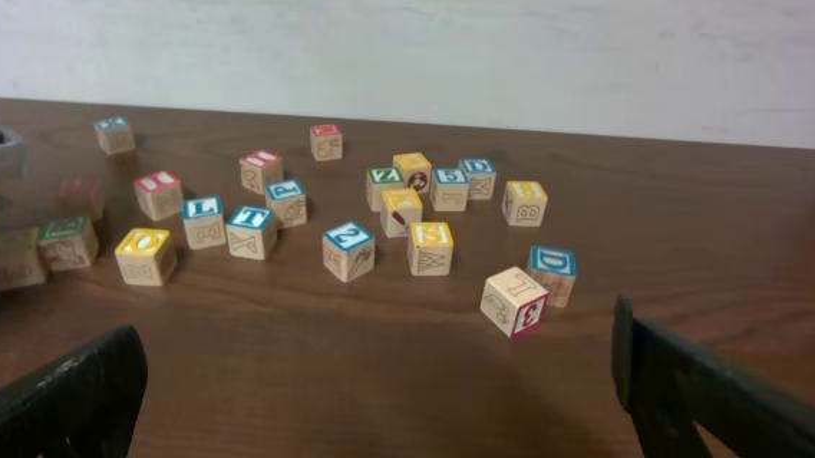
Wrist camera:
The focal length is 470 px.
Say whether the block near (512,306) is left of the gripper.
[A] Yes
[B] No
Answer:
B
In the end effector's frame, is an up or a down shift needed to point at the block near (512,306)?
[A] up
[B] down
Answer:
B
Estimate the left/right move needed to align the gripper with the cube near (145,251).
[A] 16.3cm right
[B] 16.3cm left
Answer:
B
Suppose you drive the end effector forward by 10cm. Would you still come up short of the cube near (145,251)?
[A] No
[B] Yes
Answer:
B
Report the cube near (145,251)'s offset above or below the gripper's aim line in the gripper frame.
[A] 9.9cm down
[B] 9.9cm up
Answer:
A
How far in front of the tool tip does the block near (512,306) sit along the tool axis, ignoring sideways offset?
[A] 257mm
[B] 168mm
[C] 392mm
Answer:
B
